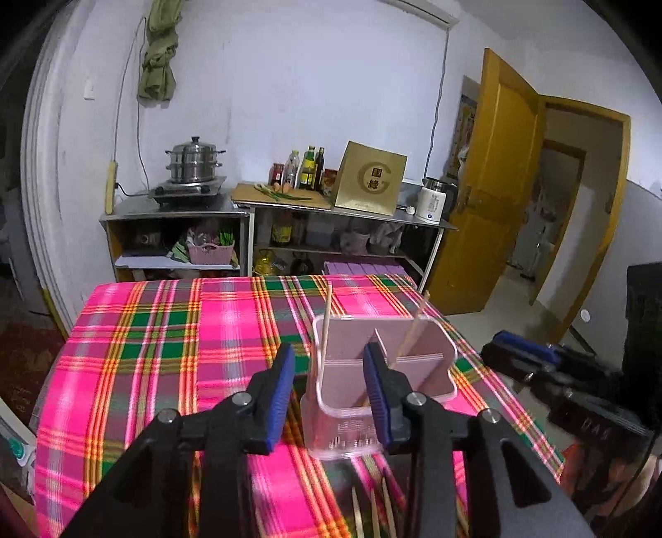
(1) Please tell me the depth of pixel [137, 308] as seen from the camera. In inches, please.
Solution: 15.2
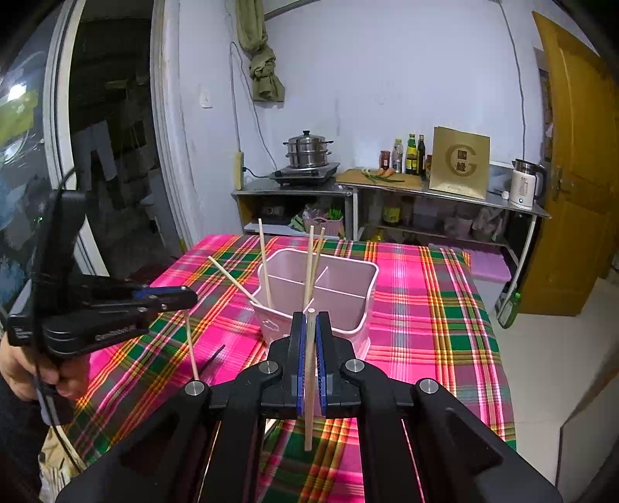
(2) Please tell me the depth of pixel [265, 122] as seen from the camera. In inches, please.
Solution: 59.9
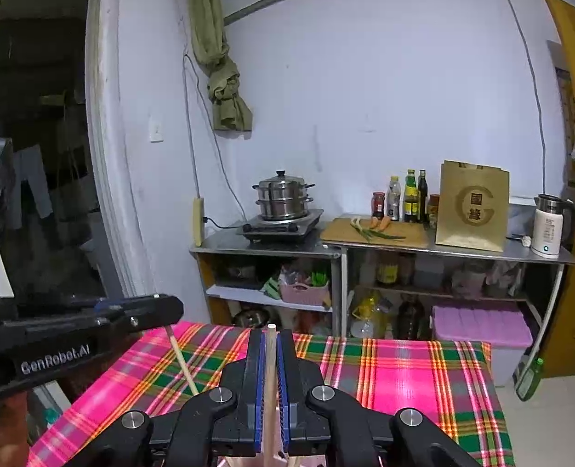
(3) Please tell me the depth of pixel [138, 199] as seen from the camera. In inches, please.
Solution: 42.2
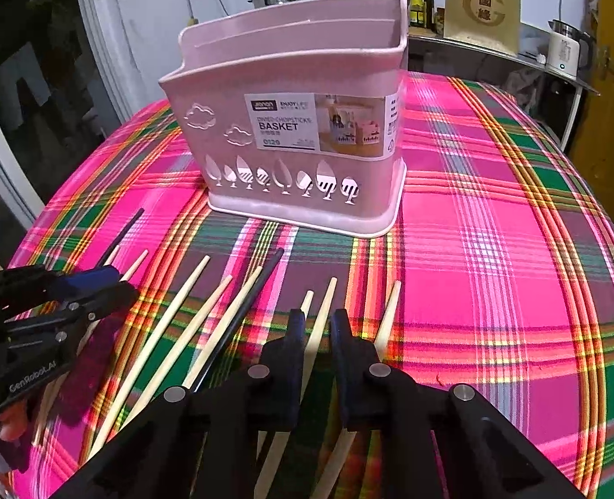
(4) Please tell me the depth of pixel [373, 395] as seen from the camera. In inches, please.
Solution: 2.7
